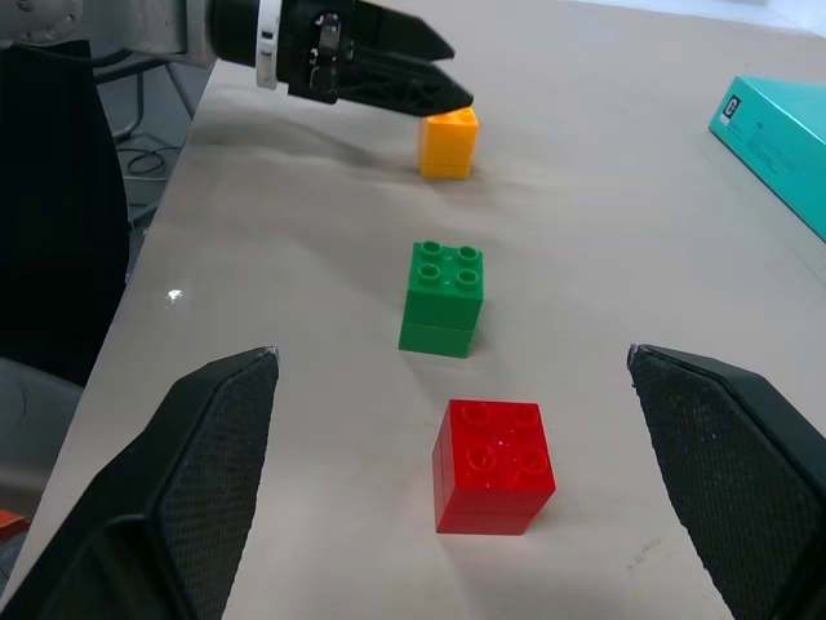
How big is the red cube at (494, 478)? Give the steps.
Real span ≈ 4.4 cm
Opposite edges: (494, 401), (494, 534)
Apparent span = 534 - 401 = 133 px
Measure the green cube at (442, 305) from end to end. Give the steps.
Real span ≈ 4.6 cm
Opposite edges: (436, 353), (451, 247)
Apparent span = sqrt((451 - 436)^2 + (353 - 247)^2) = 107 px
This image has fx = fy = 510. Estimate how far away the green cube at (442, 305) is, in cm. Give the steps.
Distance = focal length * real span / apparent span = 510 * 4.6 / 107 = 21.9 cm
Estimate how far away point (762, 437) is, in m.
0.066
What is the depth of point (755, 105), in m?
0.379
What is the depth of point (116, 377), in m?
0.198
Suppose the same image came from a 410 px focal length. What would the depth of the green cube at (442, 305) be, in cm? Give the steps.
Distance = focal length * real span / apparent span = 410 * 4.6 / 107 = 17.6 cm
